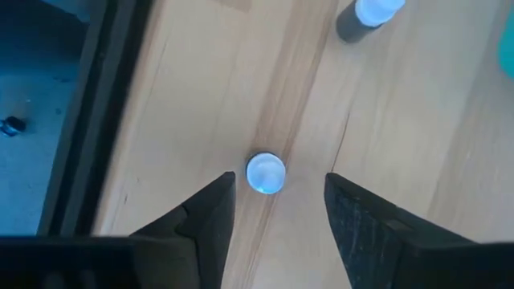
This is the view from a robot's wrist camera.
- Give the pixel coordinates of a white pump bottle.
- I'd need a view that shows the white pump bottle, and this one doesn't.
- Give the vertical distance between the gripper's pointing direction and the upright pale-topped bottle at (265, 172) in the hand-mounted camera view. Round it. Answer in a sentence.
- Nudge it 1 cm up.
